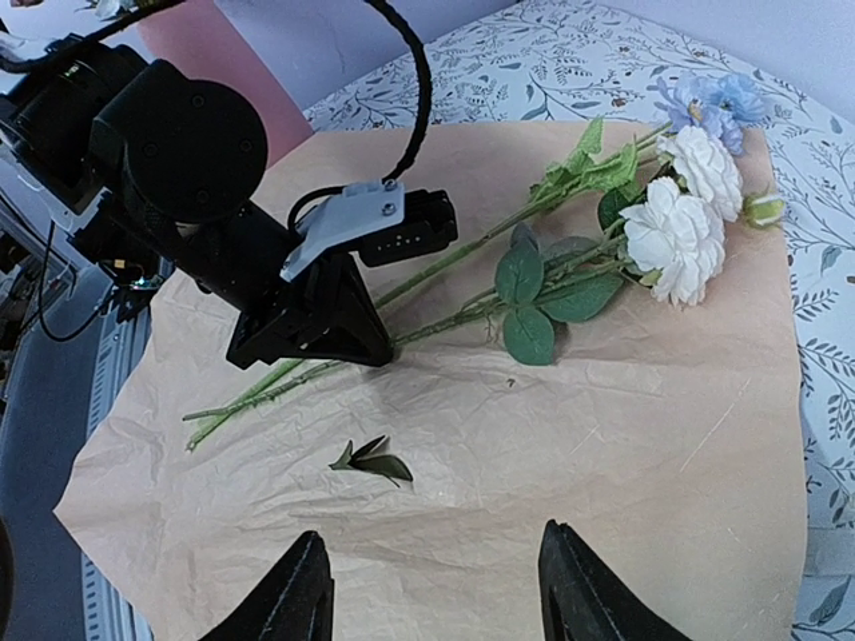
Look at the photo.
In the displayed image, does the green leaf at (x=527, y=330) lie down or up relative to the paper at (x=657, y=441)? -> Up.
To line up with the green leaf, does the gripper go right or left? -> Right.
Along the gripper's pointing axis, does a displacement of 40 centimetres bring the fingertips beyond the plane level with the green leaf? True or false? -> True.
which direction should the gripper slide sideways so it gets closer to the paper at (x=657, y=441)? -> Right.
